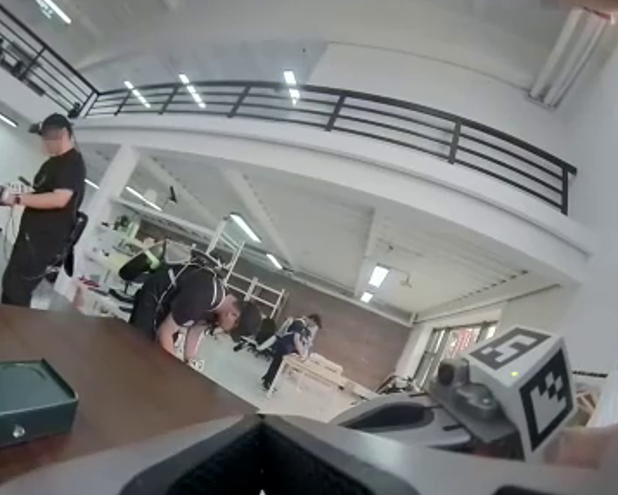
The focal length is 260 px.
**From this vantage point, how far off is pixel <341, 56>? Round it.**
about 3.2 metres

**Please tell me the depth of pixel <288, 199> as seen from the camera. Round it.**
about 3.8 metres

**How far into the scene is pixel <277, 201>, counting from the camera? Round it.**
about 3.9 metres

